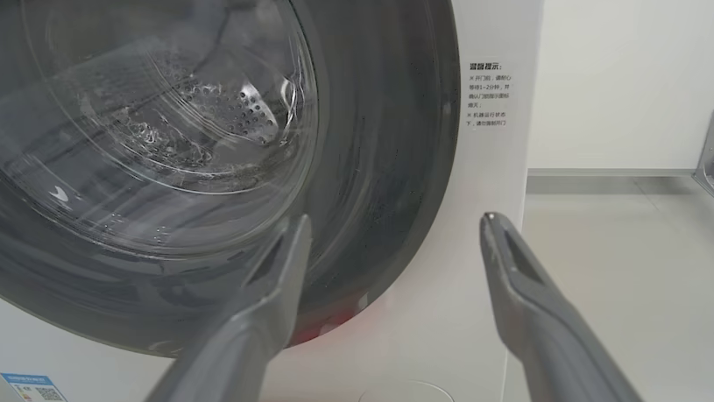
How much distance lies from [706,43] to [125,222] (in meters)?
1.05

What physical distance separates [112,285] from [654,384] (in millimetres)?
689

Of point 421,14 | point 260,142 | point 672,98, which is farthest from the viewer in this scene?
point 672,98

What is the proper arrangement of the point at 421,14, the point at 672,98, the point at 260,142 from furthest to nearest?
the point at 672,98, the point at 260,142, the point at 421,14

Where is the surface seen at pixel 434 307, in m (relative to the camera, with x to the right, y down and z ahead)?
(0.077, 0.106, 0.418)

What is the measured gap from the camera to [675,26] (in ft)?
2.62

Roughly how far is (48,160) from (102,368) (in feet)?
0.80

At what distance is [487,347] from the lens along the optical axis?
44.0 cm

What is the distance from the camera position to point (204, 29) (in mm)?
359

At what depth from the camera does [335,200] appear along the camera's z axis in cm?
35.2

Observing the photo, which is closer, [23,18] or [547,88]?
[23,18]

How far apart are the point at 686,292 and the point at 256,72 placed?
2.630 ft

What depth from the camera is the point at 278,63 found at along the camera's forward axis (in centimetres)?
35.1

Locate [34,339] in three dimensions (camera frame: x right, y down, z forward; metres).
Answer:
(-0.354, 0.154, 0.507)

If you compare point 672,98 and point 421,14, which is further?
point 672,98

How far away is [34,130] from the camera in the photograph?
0.42 meters

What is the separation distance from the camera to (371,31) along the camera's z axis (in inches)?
11.25

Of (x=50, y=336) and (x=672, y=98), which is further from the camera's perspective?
(x=672, y=98)

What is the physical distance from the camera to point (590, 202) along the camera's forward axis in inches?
40.43

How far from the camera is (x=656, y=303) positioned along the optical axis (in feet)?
2.27

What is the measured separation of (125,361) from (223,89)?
328 mm

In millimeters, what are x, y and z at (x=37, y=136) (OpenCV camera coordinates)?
(-285, -58, 419)

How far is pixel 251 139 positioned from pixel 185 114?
6.1 centimetres
